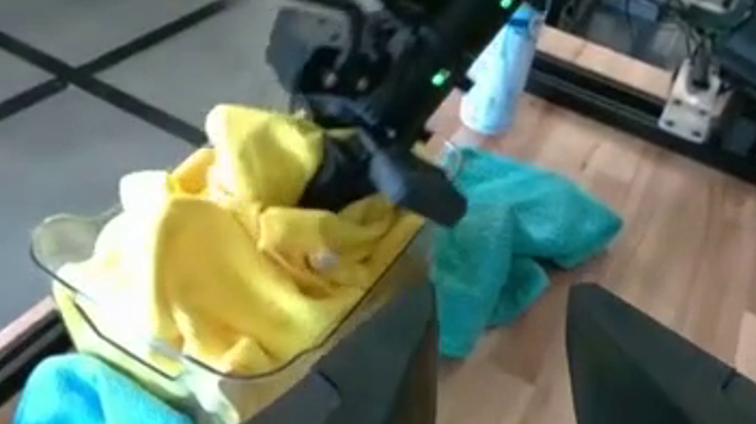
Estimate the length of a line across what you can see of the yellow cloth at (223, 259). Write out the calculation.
Real size ≈ 13.8 cm
Edge pixels: (153, 336), (322, 152)
Apparent size = √((322 - 153)² + (336 - 152)²) = 250 px
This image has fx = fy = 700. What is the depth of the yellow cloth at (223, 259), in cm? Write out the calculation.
Distance = focal length × real size / apparent size = 700 × 13.8 / 250 = 38.6 cm
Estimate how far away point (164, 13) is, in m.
2.466
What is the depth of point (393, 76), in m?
0.393
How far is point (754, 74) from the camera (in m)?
0.668
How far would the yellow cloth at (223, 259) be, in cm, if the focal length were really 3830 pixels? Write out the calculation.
Distance = focal length × real size / apparent size = 3830 × 13.8 / 250 = 211.4 cm
